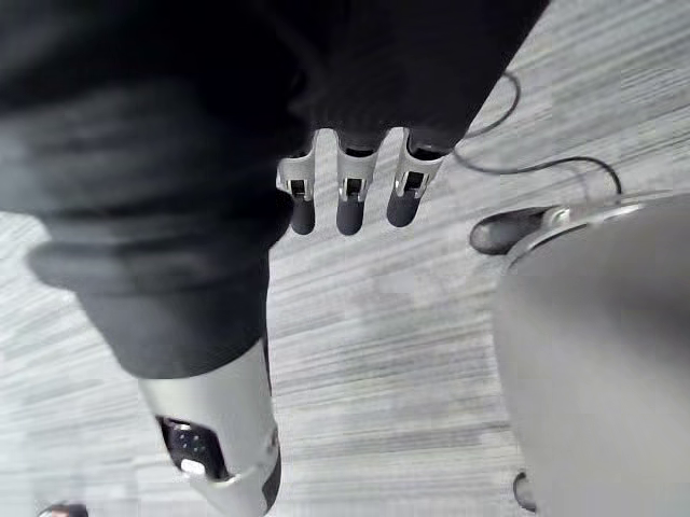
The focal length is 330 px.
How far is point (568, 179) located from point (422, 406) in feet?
1.456

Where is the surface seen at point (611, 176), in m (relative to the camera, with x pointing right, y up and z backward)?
(0.422, 0.149, -0.496)

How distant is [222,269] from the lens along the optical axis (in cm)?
5.5

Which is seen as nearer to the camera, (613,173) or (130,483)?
(613,173)

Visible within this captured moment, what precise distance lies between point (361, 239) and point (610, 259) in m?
0.495

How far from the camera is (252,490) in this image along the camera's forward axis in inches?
2.99

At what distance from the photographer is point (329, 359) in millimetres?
647

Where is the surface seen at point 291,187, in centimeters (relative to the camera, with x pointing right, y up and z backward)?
(-2.1, 4.0, -15.3)

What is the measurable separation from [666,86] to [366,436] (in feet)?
2.452

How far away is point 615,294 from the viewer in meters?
0.146

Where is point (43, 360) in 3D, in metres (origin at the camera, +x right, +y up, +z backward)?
(-0.942, -0.281, -1.046)

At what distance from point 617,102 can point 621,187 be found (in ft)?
0.454

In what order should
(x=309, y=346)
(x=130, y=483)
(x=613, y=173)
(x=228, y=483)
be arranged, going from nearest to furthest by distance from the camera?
(x=228, y=483) → (x=613, y=173) → (x=309, y=346) → (x=130, y=483)

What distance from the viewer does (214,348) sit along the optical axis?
0.061 meters

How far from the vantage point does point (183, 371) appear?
0.062 m

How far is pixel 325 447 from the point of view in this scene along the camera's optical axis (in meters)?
0.638

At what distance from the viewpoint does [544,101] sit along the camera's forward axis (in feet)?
1.783

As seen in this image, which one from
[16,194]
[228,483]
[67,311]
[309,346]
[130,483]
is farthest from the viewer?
[67,311]

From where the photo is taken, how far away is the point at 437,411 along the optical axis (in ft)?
1.840

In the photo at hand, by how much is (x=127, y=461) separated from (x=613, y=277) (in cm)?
108.9

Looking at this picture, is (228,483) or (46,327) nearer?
(228,483)

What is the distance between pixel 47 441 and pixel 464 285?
131.1 cm

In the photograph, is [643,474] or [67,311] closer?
[643,474]
